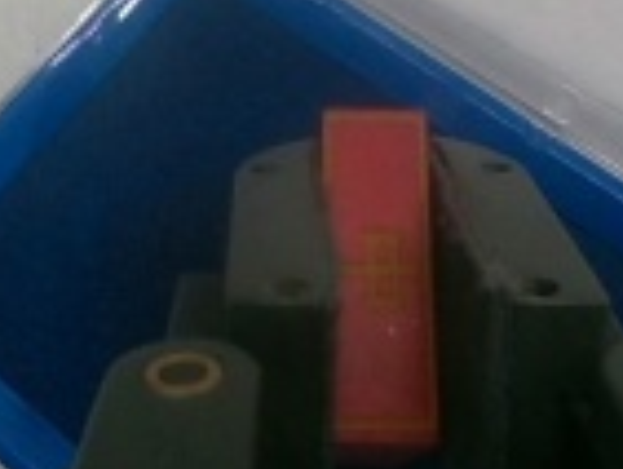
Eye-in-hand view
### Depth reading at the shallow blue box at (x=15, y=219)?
The range from the camera to the shallow blue box at (x=15, y=219) is 13.9 centimeters.

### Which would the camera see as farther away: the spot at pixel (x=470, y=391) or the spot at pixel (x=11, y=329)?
Of the spot at pixel (x=470, y=391) and the spot at pixel (x=11, y=329), the one with the larger depth is the spot at pixel (x=11, y=329).

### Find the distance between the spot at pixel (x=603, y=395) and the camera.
The camera sees the spot at pixel (x=603, y=395) at a depth of 7.2 centimeters.

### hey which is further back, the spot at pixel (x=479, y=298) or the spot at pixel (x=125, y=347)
Measured from the camera, the farther of the spot at pixel (x=479, y=298) and the spot at pixel (x=125, y=347) is the spot at pixel (x=125, y=347).

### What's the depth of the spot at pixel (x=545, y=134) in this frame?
The distance from the camera to the spot at pixel (x=545, y=134) is 13.7 centimeters.

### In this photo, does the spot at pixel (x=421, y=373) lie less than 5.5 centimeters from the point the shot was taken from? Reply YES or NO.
NO

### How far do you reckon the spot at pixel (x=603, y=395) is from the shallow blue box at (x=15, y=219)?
The distance separating the spot at pixel (x=603, y=395) and the shallow blue box at (x=15, y=219) is roughly 9.4 centimeters.

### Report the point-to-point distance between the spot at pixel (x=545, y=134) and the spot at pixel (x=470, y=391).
distance from the spot at pixel (x=545, y=134) to the spot at pixel (x=470, y=391) is roughly 6.5 centimeters

